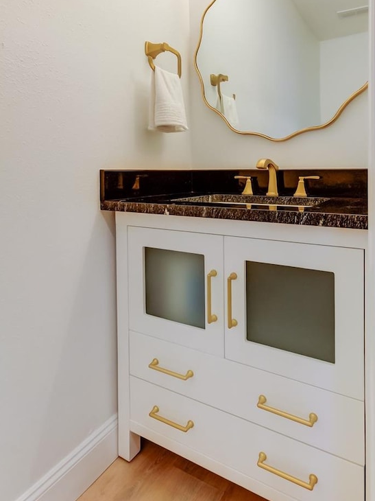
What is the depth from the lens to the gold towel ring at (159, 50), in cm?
138.5
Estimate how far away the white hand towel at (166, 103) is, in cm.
133.4
